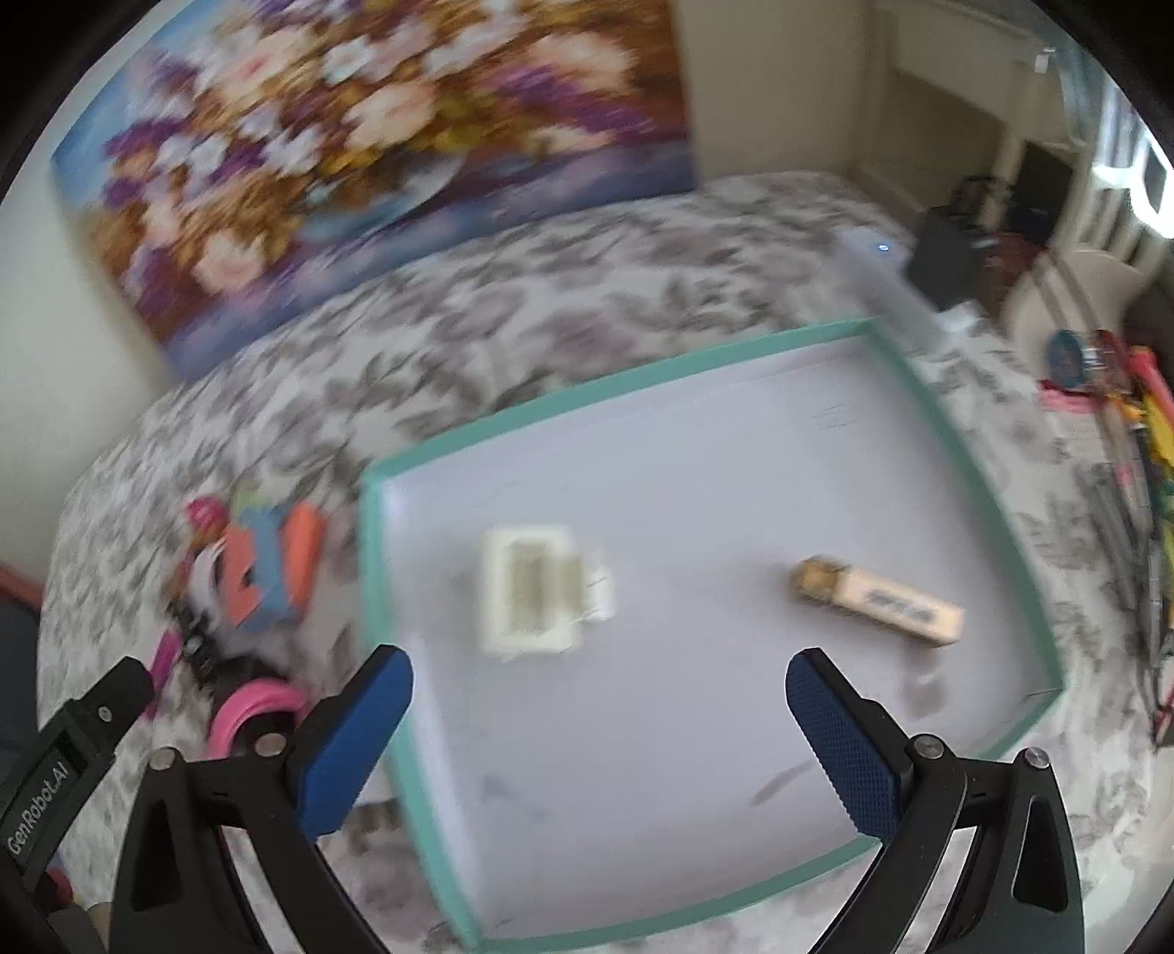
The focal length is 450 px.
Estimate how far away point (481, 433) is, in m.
0.214
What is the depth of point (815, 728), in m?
0.085
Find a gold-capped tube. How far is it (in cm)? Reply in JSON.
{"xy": [877, 601], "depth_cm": 15.6}
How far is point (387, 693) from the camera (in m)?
0.088
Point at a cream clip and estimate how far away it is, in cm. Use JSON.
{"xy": [540, 591], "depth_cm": 17.5}
